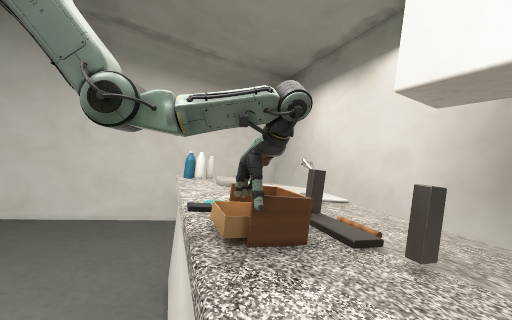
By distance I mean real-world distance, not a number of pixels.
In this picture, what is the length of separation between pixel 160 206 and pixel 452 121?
354.6 centimetres

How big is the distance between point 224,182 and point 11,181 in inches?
118.24

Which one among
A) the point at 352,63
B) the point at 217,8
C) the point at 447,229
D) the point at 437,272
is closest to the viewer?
the point at 437,272

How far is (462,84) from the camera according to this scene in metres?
0.767

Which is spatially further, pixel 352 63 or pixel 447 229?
pixel 352 63

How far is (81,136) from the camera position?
9.099ft

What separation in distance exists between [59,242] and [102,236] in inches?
14.50

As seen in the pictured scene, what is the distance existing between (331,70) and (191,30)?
1997 mm

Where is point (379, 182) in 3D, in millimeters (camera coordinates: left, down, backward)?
(-1196, 218, -1979)

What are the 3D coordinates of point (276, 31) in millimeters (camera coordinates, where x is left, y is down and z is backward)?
(-259, -1621, -2577)

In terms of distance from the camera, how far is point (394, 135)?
6.240 ft

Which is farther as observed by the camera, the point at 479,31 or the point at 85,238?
the point at 85,238

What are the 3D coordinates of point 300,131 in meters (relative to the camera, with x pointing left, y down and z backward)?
(-0.721, -0.462, -3.310)

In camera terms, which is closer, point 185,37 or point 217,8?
point 217,8

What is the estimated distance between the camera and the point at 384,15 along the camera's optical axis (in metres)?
2.092

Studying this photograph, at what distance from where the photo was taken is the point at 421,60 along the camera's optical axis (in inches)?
32.76

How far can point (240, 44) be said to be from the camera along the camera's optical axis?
298.1 cm

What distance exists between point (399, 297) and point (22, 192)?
3.889 metres

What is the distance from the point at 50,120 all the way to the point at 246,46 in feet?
9.179

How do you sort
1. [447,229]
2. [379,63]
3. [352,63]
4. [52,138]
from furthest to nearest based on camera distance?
[52,138]
[352,63]
[379,63]
[447,229]

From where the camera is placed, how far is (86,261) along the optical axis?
74.30 inches

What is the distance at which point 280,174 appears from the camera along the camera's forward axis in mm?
3724

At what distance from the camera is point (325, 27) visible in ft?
7.826
